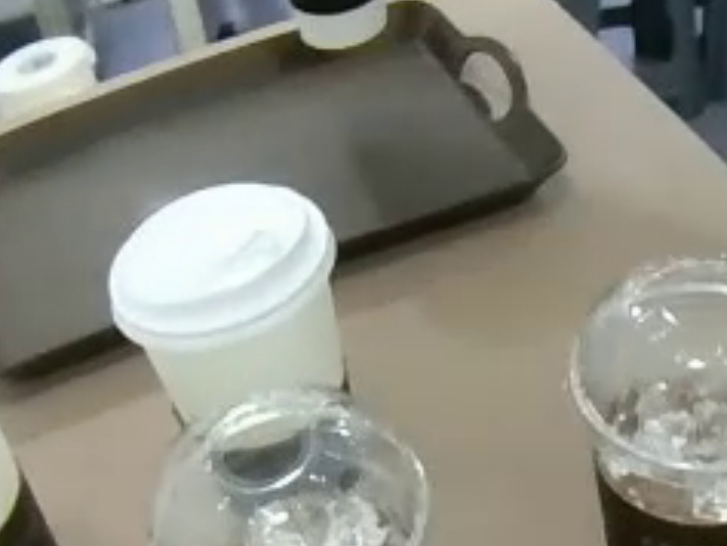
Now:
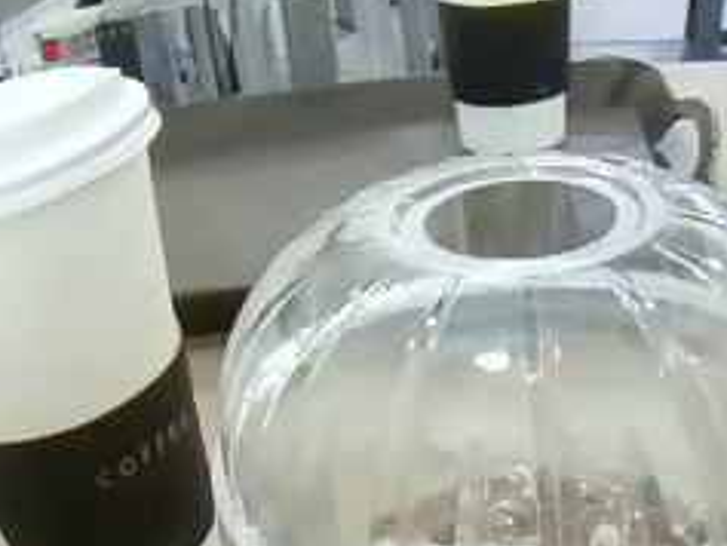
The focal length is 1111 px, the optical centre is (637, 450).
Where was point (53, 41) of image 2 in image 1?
out of view
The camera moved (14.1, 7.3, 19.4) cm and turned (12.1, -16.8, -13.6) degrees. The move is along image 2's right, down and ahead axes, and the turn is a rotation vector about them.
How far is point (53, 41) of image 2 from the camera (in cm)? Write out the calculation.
In image 1: out of view, so can't triangulate
Depth ≈ 256.6 cm
